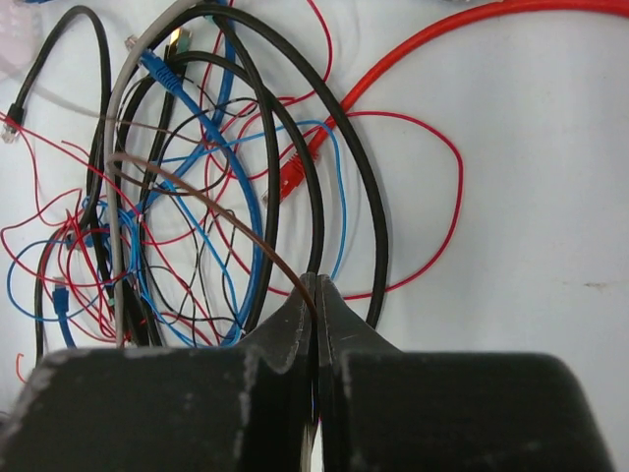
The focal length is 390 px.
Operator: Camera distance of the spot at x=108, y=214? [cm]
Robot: It's roughly 31.1 cm from the lens.
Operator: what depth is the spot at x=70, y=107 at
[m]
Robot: I'd say 0.349 m.
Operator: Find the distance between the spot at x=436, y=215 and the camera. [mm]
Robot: Its depth is about 192 mm.
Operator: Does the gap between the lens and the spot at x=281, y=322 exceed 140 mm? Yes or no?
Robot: no
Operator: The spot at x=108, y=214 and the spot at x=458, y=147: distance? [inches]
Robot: Looks like 10.7 in.
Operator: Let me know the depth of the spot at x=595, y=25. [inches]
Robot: Somewhere near 6.1 in.
